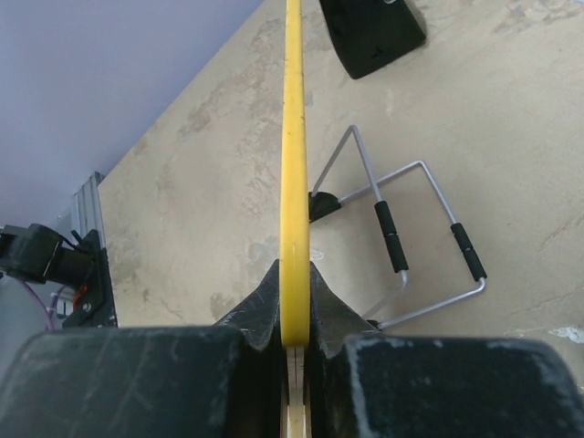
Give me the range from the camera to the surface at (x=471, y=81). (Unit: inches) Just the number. 15.2
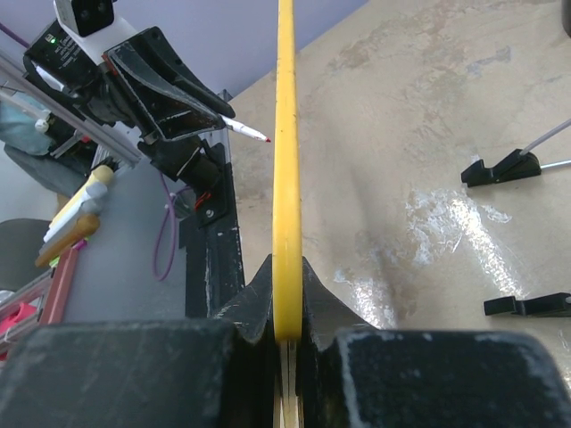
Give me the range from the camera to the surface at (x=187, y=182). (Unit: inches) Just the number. 24.8
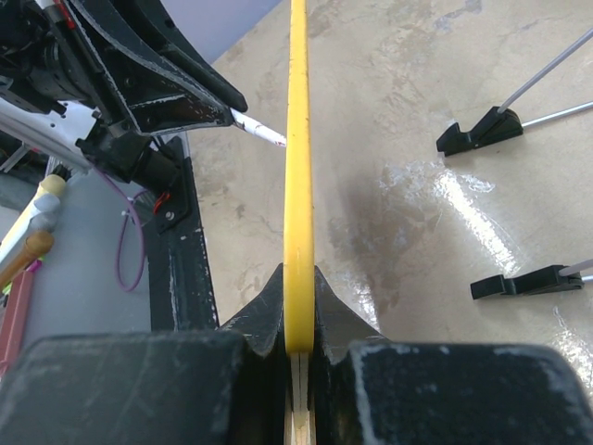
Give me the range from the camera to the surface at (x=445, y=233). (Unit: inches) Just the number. 13.4
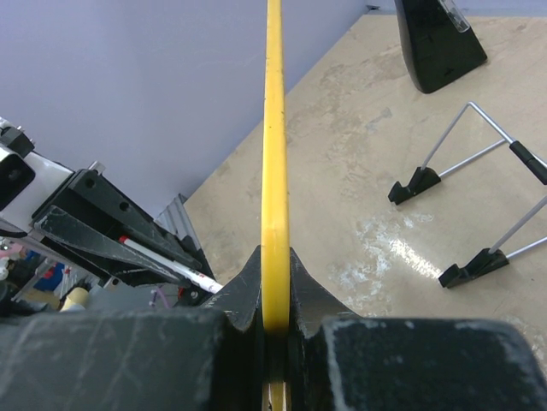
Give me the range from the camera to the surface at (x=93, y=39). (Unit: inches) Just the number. 27.5
